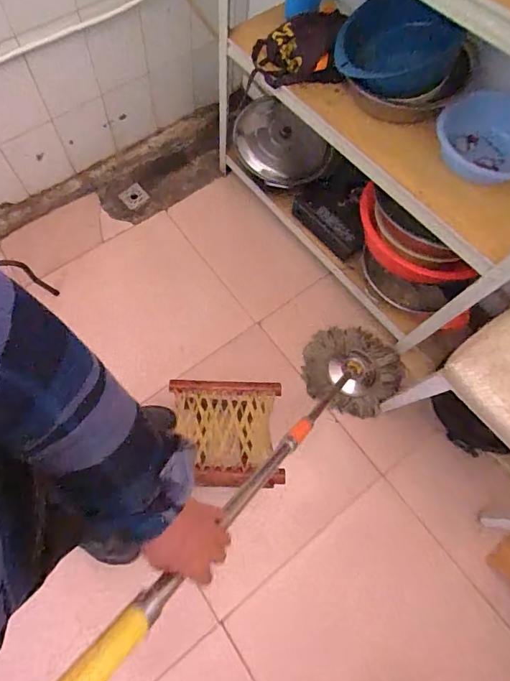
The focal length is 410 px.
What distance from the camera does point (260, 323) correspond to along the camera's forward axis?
1.44 m

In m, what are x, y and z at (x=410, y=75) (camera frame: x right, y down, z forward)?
(0.351, -0.604, 0.913)

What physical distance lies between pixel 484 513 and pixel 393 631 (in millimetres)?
402

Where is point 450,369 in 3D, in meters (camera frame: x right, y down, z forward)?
(0.414, 0.053, 0.958)

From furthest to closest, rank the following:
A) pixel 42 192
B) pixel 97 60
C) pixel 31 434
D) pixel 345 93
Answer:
pixel 42 192 > pixel 97 60 > pixel 345 93 > pixel 31 434

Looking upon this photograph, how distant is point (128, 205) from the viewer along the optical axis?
1550mm

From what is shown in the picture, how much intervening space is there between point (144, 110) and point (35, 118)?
1.335ft

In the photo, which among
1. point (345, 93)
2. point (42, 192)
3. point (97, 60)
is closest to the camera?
point (345, 93)

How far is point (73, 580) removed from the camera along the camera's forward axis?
3.412 feet

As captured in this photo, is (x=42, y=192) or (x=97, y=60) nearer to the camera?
(x=97, y=60)

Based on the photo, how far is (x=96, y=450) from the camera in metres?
0.34

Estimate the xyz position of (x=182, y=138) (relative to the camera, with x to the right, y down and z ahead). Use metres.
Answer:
(-0.305, -0.847, 1.614)

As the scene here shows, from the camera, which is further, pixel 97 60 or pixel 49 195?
pixel 49 195

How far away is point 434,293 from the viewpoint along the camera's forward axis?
1.17 m

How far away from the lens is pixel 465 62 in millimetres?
882

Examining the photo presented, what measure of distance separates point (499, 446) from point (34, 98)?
1733mm

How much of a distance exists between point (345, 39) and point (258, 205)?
659 mm

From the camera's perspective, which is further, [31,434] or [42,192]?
[42,192]

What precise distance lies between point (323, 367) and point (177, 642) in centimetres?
83.4

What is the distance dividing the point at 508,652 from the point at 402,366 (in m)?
0.73

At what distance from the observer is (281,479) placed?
3.472 ft

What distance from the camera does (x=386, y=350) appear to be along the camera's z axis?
138.6 centimetres

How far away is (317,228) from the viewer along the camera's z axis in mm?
1390
